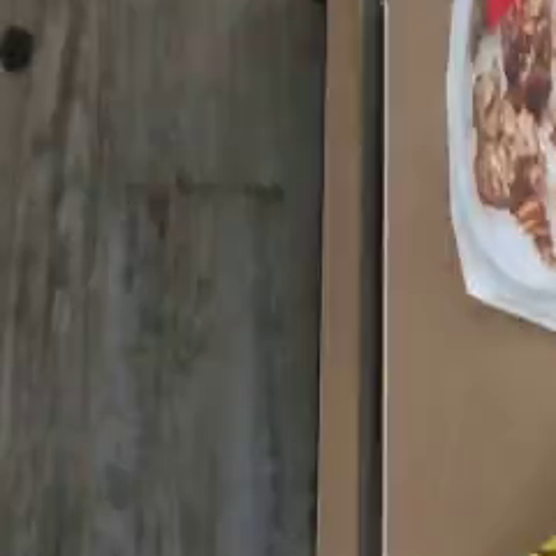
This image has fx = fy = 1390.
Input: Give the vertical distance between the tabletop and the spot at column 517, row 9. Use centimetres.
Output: Roughly 5.9 centimetres
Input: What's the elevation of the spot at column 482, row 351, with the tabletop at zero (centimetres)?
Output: Roughly 0.0 centimetres
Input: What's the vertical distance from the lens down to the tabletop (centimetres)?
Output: Roughly 28.4 centimetres
